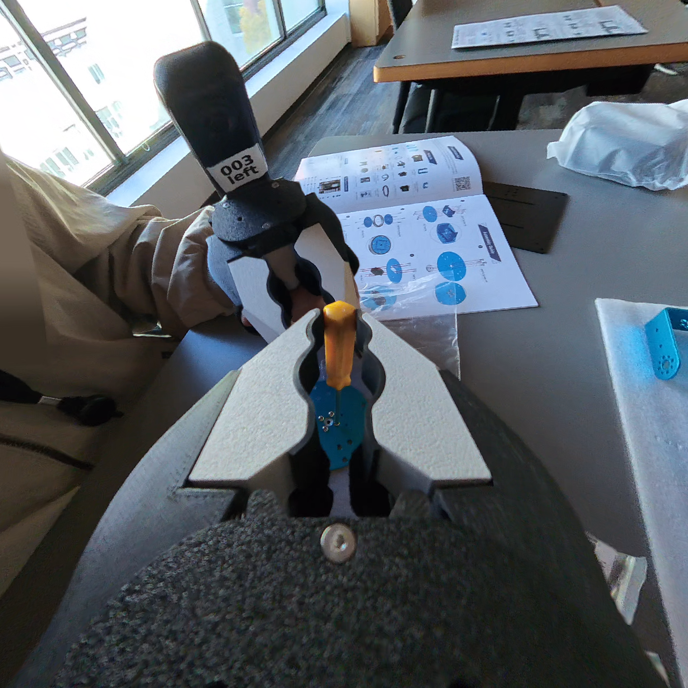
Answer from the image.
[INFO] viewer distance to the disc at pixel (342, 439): 250 millimeters
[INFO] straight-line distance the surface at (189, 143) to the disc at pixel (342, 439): 235 millimeters
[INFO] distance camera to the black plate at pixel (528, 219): 378 millimeters
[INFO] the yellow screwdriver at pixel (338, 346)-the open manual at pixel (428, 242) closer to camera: the yellow screwdriver
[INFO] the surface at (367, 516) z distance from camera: 219 millimeters
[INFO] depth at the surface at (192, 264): 327 millimeters
